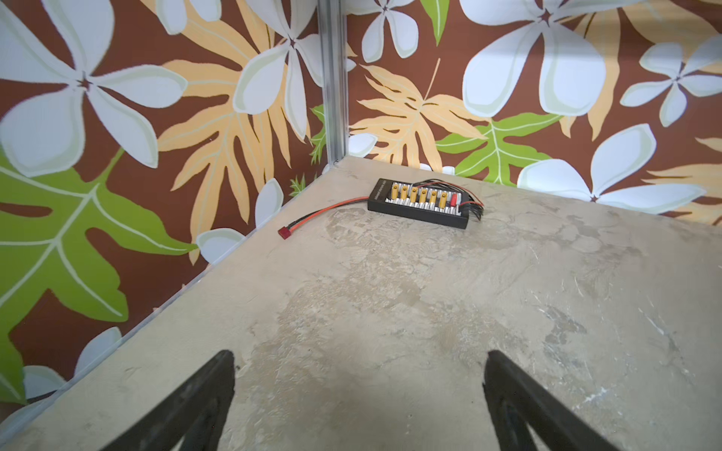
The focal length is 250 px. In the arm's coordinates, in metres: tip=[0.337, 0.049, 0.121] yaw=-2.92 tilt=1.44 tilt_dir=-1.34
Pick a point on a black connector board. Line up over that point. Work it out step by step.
Black connector board: pixel (420, 203)
Where the gripper would land: below the image
Offset right in the image ~ 0.089 m
Offset up in the image ~ 0.263 m
Image right, in the arm's axes = (cos(yaw), sin(yaw)) = (cos(-2.92), sin(-2.92)) = (-0.976, -0.220)
Image up, in the arm's axes = (-sin(yaw), cos(yaw)) = (0.220, -0.976)
Move = offset right * image right + offset up * image up = 0.089 * (-0.976, -0.220) + 0.263 * (0.220, -0.976) = (-0.029, -0.276) m
New position = tip + move = (0.337, 0.049) + (-0.029, -0.276) = (0.308, -0.227) m
Distance to move = sqrt((-0.029)**2 + (-0.276)**2) = 0.278 m
Lined up to begin with (within 0.02 m)? 0.278 >= 0.02, so no
